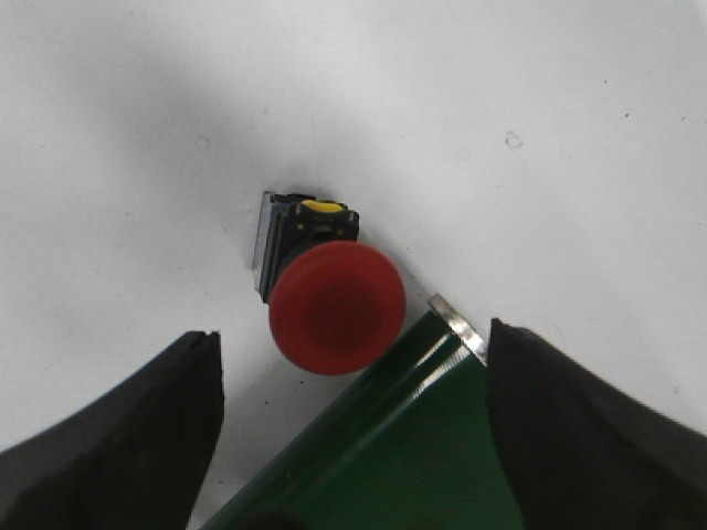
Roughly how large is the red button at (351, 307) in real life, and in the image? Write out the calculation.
Physical size ≈ 3.8 cm
Opposite edges: (270, 307), (404, 307)
Size in pixels = 404 - 270 = 134 px
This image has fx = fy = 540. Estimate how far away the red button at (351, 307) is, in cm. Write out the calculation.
Depth = focal length · physical size / size in pixels = 540 · 3.8 / 134 = 15.3 cm
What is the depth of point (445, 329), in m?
0.170
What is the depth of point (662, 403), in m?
0.305
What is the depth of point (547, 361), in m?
0.098
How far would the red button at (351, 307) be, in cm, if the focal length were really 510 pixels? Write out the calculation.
Depth = focal length · physical size / size in pixels = 510 · 3.8 / 134 = 14.5 cm
